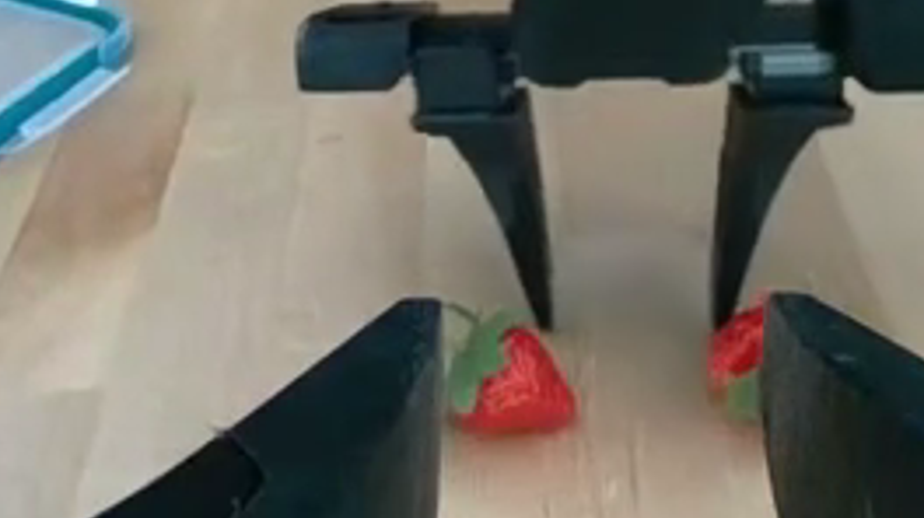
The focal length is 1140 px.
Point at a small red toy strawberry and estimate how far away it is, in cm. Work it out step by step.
Position in the image: (509, 393)
Opposite edges: (512, 316), (512, 432)
Size in pixels = 432 - 316 = 116 px
True size ≈ 3.1 cm
Depth = focal length * true size / size in pixels = 1140 * 3.1 / 116 = 30.5 cm
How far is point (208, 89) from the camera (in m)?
0.452
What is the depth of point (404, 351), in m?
0.091
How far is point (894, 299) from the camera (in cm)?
35.0
